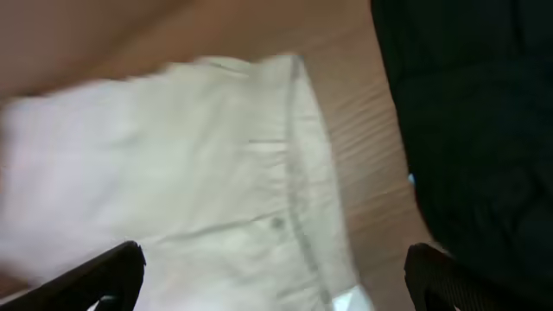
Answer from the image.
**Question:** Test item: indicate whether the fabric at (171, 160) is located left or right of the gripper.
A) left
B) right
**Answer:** A) left

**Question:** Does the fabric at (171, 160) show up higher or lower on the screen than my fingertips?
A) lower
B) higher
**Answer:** B) higher

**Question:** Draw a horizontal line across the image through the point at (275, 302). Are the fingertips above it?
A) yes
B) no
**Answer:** A) yes

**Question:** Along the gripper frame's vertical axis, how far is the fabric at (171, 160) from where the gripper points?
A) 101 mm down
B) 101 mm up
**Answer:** A) 101 mm down

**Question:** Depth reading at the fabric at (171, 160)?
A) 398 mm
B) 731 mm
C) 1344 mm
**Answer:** A) 398 mm

